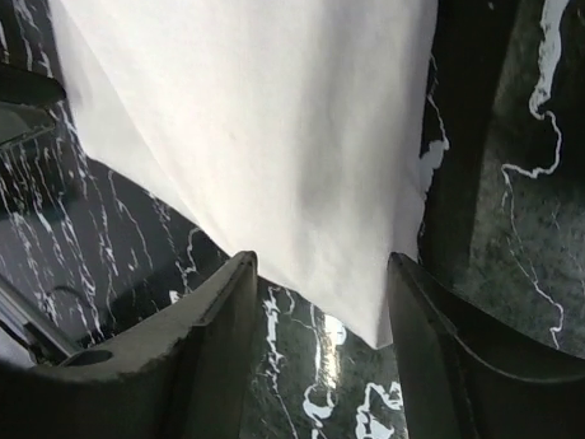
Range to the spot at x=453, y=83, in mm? 160 mm
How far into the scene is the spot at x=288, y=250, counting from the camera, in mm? 191 mm
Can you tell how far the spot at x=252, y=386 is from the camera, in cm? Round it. 35 cm
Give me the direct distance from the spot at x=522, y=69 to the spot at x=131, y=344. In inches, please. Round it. 5 in
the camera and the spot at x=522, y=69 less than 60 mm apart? no
